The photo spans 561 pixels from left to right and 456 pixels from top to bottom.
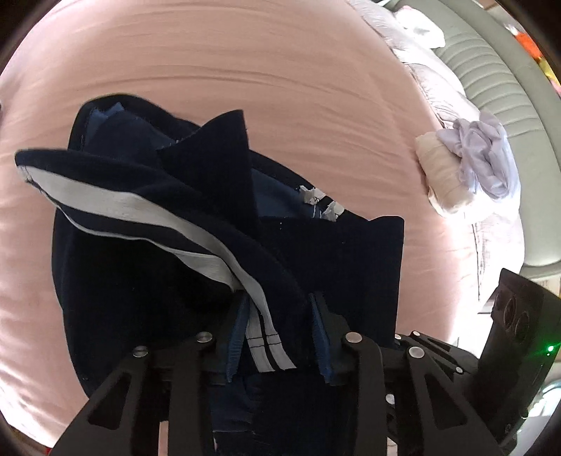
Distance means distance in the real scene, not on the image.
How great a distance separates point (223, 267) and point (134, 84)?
0.676 feet

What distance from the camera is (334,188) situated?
19.5cm

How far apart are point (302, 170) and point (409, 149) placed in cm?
19.2

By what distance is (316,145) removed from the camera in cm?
19.6

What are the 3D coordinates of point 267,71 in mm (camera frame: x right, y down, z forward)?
(-11, -191, 194)

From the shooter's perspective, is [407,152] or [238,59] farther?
[407,152]

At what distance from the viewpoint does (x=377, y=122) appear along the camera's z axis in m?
0.239

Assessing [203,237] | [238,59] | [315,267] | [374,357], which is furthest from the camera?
[238,59]

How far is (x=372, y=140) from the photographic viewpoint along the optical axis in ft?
0.749

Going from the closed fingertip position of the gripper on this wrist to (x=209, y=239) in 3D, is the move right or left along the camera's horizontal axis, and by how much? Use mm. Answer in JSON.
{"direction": "left", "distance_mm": 30}

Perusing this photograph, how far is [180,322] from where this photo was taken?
11.0 cm

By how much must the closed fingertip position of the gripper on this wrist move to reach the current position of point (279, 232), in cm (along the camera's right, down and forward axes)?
(0.2, -4.0, 1.1)

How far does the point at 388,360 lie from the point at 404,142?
0.298 meters

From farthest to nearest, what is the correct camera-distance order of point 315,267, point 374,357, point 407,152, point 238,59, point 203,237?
point 407,152, point 238,59, point 315,267, point 203,237, point 374,357

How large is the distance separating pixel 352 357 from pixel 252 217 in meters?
0.076

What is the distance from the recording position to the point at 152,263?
0.355 ft

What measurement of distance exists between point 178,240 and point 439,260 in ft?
1.056

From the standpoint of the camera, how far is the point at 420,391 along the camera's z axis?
1.72 inches

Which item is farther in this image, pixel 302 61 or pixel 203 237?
pixel 302 61

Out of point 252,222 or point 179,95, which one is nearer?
point 252,222

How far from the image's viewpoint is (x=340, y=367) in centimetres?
6.4

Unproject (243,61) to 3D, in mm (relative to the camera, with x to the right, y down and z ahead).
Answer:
(-39, -203, 186)

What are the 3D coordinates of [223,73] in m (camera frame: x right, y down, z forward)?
(-0.056, -0.174, 0.175)

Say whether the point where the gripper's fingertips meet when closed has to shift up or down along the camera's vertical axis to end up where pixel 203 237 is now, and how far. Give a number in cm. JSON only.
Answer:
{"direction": "up", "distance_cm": 3.6}

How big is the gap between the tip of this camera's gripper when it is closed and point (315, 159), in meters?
0.131

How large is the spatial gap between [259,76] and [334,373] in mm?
260

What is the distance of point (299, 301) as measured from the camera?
10.6 centimetres
